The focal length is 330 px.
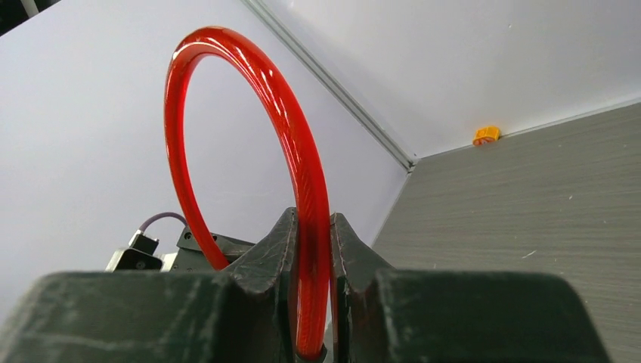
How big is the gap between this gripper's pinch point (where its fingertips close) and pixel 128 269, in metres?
0.252

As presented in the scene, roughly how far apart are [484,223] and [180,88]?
649 mm

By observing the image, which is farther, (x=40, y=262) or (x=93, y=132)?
(x=93, y=132)

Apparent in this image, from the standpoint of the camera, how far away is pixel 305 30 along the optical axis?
2.996 feet

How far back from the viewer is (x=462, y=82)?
77.4 centimetres

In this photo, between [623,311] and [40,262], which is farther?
[40,262]

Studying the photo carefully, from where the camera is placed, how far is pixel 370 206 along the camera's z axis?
102.7 cm

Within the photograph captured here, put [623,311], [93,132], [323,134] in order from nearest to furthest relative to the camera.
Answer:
1. [623,311]
2. [93,132]
3. [323,134]

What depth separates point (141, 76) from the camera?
0.757 m

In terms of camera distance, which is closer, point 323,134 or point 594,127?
point 594,127

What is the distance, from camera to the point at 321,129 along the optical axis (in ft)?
3.213

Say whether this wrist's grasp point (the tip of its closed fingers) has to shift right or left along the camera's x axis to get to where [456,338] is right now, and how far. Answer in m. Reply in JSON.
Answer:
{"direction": "right", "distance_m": 0.016}

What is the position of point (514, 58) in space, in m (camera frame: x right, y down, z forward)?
(0.396, -0.255, 0.667)

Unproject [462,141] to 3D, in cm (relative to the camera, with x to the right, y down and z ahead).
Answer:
(39.4, -11.4, 91.3)

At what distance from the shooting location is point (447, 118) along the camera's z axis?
881 millimetres

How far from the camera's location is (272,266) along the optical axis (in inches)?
3.31

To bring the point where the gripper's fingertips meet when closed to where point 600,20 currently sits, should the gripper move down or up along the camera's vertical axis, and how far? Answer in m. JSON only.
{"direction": "up", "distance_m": 0.290}

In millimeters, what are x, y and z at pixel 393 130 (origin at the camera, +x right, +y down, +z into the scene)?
(226, -165, 1036)

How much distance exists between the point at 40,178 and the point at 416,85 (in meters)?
0.869

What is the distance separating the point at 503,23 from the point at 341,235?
702 millimetres

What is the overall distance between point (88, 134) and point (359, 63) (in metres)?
0.675

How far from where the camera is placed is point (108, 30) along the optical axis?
73.4 cm

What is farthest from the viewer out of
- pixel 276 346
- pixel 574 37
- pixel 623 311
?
pixel 574 37

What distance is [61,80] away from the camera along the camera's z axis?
2.223 ft

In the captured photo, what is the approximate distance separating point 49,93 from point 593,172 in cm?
104.2

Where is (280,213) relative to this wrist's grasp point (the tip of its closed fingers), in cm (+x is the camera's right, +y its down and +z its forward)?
(-10.8, 6.7, 72.9)

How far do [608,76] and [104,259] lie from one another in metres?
1.048
